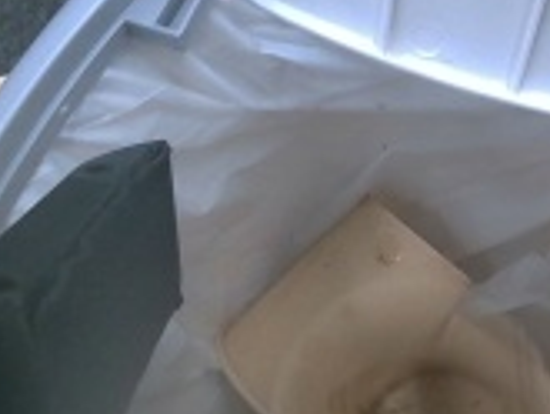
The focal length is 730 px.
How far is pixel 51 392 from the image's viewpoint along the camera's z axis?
2.83 inches

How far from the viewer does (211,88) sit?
7.05 inches

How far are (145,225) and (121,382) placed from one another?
1.8 cm

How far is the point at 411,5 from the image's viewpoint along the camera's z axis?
160mm

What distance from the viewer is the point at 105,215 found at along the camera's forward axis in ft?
0.270

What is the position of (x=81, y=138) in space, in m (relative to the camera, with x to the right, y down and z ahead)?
(-0.039, -0.015, 0.157)

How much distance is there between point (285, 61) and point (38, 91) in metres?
0.060

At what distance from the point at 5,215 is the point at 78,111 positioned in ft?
0.084

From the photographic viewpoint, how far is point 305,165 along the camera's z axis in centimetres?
23.8

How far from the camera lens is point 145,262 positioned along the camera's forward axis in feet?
0.296

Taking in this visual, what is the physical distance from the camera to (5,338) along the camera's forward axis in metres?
0.069

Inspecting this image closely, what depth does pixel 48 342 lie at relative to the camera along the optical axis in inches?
2.80

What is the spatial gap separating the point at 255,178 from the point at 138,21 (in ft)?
0.260

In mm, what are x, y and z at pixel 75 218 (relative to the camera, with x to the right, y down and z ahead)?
(-21, 1, 82)

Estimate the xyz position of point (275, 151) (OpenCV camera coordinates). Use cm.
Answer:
(0.1, -1.7, 22.0)

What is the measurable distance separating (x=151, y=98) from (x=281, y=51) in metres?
0.034

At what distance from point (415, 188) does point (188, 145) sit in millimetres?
111

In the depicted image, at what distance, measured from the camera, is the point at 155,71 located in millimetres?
167
